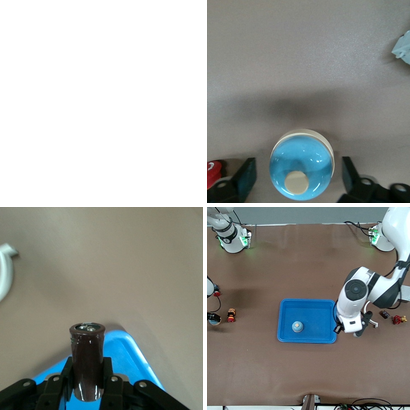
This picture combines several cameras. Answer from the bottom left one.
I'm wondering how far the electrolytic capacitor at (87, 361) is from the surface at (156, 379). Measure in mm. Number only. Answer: 254
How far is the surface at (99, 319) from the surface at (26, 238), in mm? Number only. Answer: 218
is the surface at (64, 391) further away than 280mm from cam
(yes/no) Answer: no
